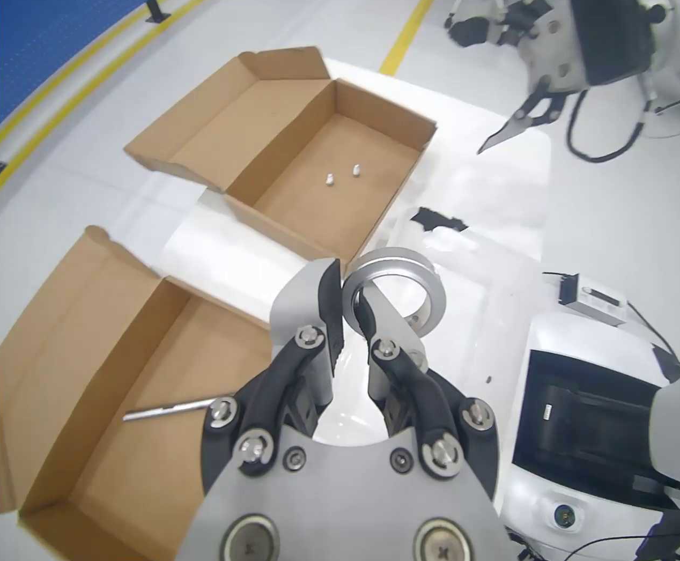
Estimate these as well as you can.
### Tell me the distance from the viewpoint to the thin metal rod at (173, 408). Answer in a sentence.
The thin metal rod at (173, 408) sits about 32.6 cm away.

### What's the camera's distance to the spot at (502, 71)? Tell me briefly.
Depth: 154.4 cm.

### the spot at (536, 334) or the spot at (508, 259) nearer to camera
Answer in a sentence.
The spot at (508, 259) is nearer the lens.

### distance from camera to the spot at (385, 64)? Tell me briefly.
152.0 cm from the camera.

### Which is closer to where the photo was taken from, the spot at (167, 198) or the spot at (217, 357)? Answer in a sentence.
The spot at (217, 357) is closer.

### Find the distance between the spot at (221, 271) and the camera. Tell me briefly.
40.5 cm.

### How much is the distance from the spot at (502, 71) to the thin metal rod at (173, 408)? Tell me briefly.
Roughly 230.2 cm in a straight line.

